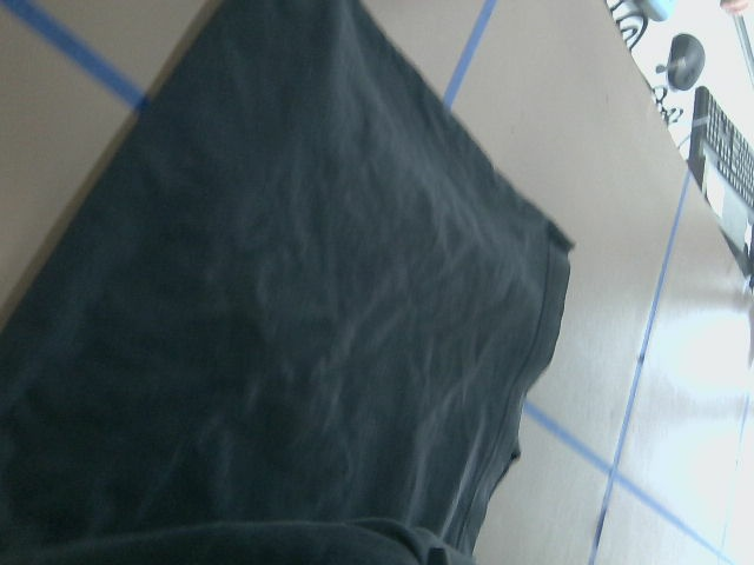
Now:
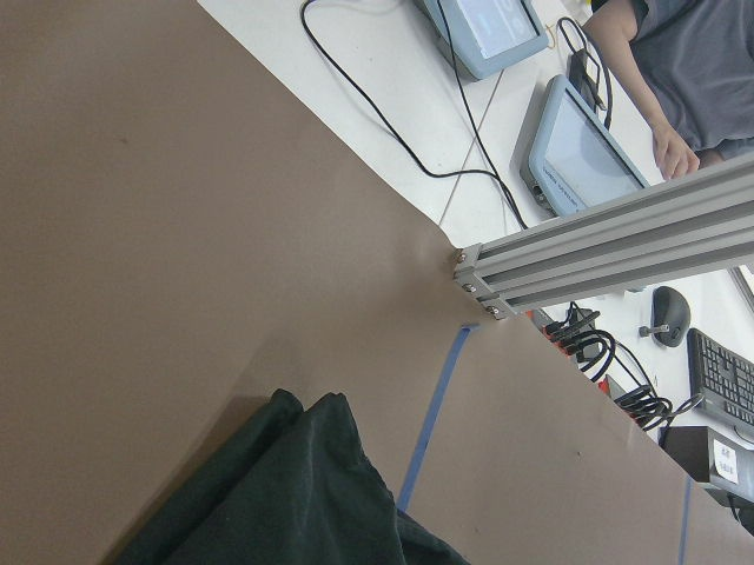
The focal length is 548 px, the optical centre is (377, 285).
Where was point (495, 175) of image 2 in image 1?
out of view
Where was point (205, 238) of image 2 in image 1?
out of view
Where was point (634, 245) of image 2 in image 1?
out of view
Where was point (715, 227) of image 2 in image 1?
out of view
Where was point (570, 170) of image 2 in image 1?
out of view
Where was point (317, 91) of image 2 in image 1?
out of view
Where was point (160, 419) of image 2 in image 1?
out of view
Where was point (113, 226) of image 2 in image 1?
out of view
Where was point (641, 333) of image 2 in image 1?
[657, 70]
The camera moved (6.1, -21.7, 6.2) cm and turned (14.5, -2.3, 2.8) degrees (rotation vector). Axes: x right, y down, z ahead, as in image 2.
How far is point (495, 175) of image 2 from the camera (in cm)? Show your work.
Match in image 1: out of view, so can't triangulate
Depth by eye ≈ 71.0 cm
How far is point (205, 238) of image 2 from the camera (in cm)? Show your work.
Match in image 1: out of view, so can't triangulate
Depth by eye ≈ 33.0 cm
